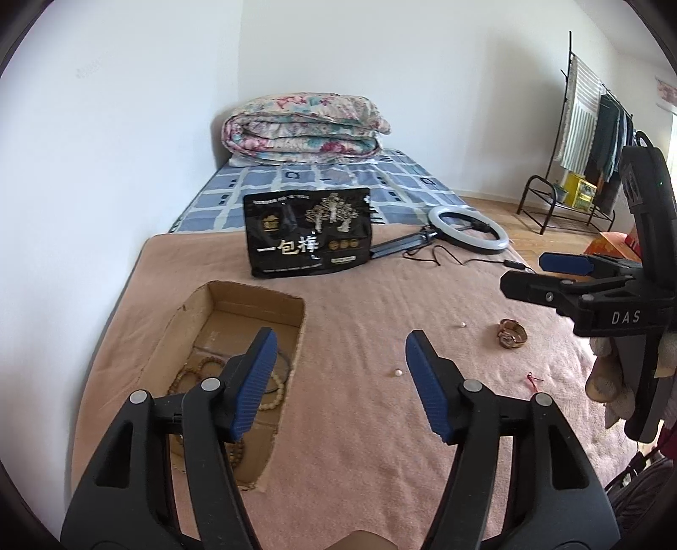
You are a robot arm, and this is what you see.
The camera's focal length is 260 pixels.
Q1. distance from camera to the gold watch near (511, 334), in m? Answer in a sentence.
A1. The range from the camera to the gold watch near (511, 334) is 0.392 metres.

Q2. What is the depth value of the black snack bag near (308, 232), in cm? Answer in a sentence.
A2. From where the picture was taken, the black snack bag near (308, 232) is about 47.4 centimetres away.

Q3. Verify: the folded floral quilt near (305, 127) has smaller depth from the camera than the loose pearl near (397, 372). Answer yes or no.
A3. No

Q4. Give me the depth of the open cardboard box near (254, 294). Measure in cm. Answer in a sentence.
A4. The open cardboard box near (254, 294) sits 36.7 centimetres from the camera.

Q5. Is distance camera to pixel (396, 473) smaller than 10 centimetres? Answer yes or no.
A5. No

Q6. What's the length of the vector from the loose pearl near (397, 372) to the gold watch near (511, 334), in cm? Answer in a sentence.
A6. The distance from the loose pearl near (397, 372) to the gold watch near (511, 334) is 24.3 centimetres.

